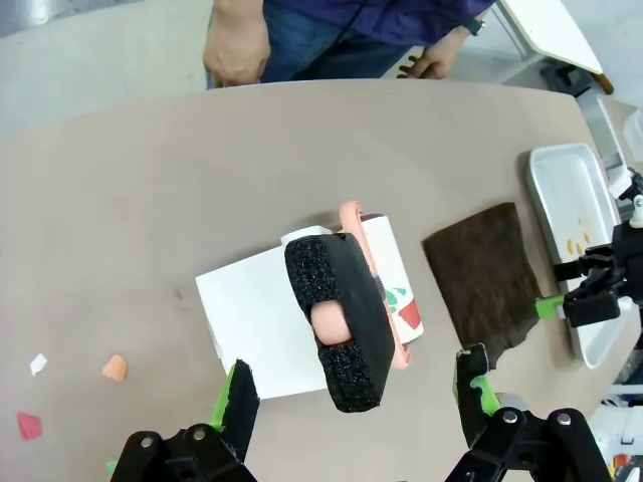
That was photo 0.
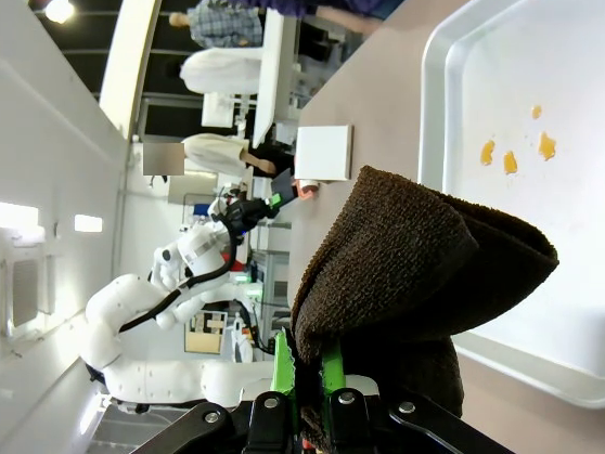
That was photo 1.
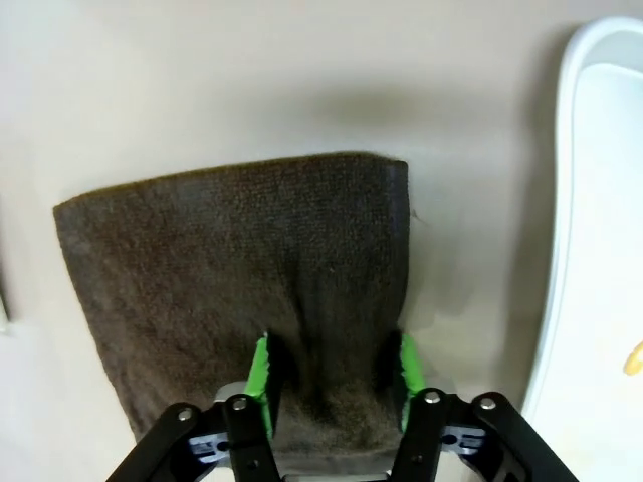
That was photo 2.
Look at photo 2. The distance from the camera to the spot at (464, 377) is 15.6 centimeters.
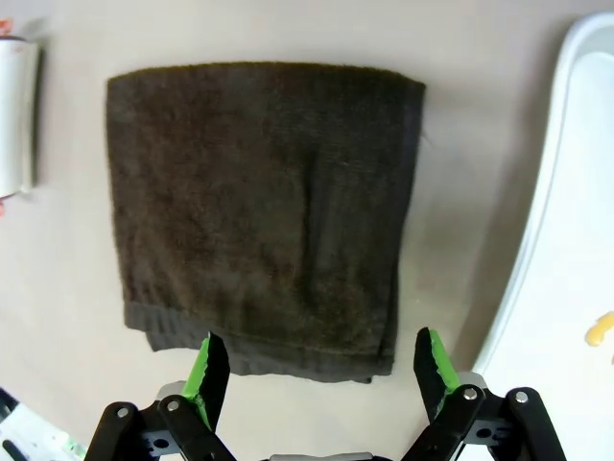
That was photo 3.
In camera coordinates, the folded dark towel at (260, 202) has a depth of 16.7 centimeters.
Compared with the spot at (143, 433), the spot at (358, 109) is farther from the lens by 5.7 centimeters.
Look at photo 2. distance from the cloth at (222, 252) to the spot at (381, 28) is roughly 10.9 centimeters
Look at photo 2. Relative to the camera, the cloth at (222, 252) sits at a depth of 14.6 centimeters.
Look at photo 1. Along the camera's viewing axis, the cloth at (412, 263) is 11.5 centimeters out.
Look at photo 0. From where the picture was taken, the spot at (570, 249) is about 50.7 centimeters away.
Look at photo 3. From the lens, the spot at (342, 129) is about 14.6 centimeters away.
